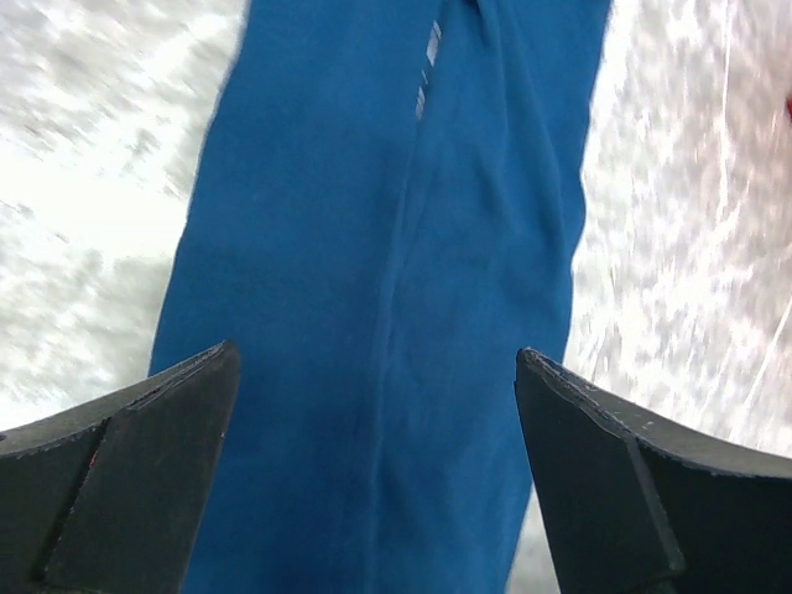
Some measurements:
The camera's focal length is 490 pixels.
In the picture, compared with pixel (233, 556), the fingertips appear higher.
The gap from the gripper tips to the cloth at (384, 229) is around 94 mm.
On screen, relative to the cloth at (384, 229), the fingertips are lower.
